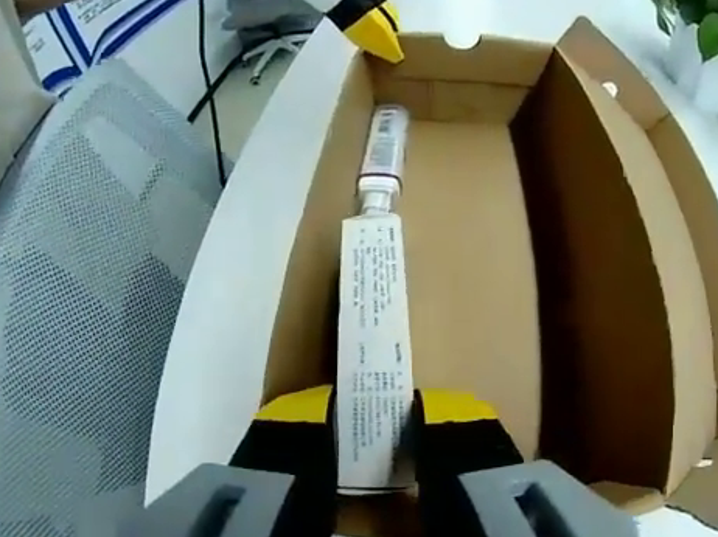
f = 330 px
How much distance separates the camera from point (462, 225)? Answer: Approximately 218 mm
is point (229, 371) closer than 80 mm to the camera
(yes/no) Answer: No
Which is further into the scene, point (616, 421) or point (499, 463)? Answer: Point (616, 421)
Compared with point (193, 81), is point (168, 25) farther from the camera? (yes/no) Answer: No
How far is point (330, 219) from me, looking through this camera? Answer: Approximately 171 mm
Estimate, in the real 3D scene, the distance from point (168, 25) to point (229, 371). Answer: Approximately 1958 mm
